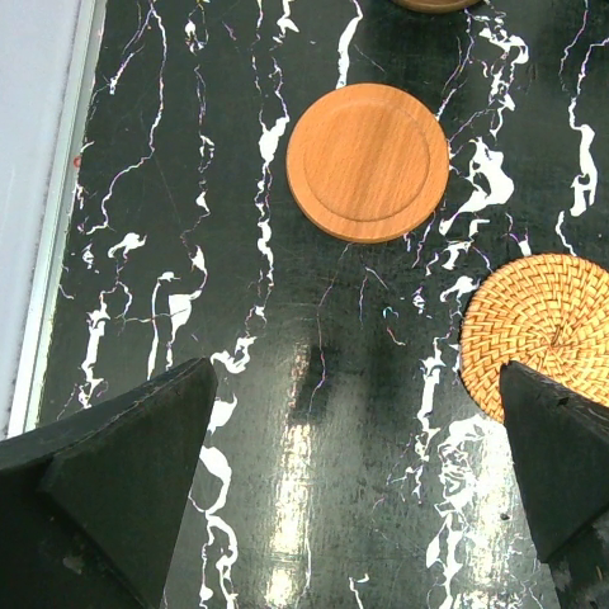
**To slide the woven coaster at (551, 311) to the horizontal centre of the photo, which way should it move, right or left?**
left

**A puck slides from the woven coaster at (551, 311) horizontally toward the right border of the image. Will it go over the image's central vertical line?**
no

